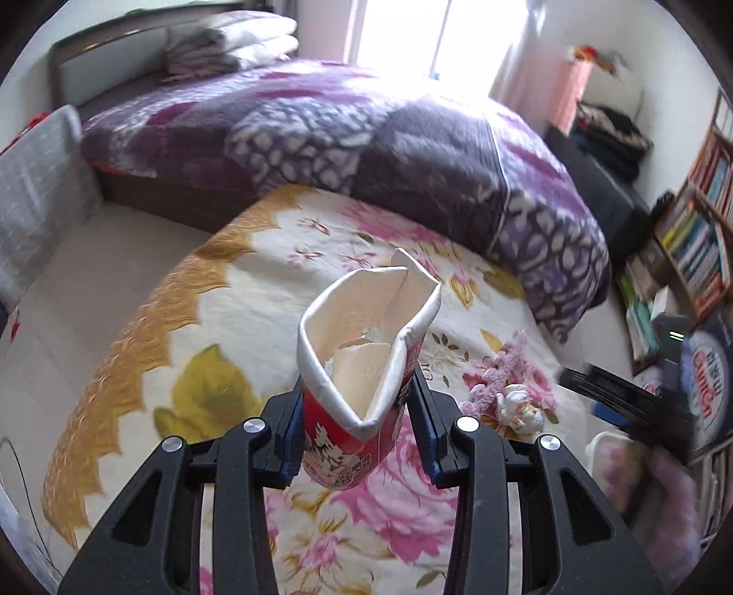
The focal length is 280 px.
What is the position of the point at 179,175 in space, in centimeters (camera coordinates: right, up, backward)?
(-44.9, 31.7, -54.0)

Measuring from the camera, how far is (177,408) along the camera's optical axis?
0.744 ft

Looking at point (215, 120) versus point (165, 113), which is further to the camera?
point (165, 113)

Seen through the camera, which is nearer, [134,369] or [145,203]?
[134,369]

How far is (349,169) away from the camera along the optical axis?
447mm

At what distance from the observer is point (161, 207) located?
0.692m

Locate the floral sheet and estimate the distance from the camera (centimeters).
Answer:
(238, 293), 32.0 centimeters

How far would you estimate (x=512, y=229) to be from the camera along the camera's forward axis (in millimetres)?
421

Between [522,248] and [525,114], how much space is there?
2107 millimetres

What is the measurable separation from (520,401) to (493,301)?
0.161 m

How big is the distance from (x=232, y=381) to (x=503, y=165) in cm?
60.4

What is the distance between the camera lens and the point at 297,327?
0.997 ft

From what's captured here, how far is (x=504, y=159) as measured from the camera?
0.506 meters

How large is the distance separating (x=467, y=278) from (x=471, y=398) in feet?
0.582

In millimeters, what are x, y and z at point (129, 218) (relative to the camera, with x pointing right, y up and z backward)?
(-841, 309, -736)

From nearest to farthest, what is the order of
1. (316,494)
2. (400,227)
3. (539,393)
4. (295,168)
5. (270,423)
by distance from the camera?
(270,423), (316,494), (539,393), (400,227), (295,168)

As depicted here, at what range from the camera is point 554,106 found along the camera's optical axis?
1.371m

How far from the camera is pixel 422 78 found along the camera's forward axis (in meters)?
1.217

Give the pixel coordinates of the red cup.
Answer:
[362, 366]
